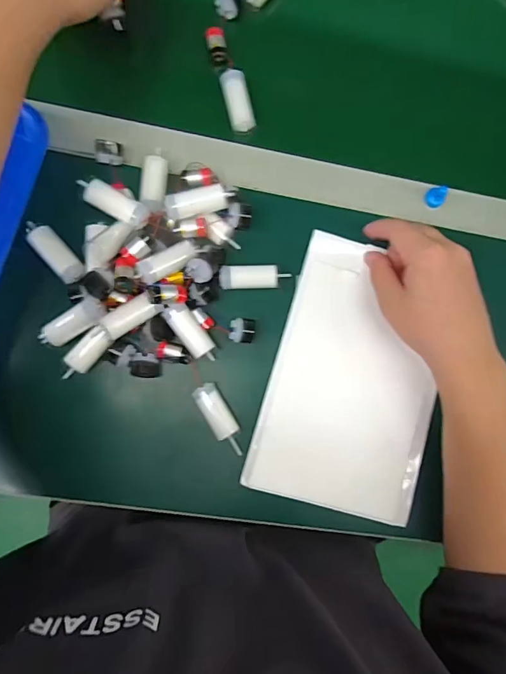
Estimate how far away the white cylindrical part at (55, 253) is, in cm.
36.5
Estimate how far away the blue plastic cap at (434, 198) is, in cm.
41.4
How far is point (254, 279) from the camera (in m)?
0.38
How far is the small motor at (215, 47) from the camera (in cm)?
40.8
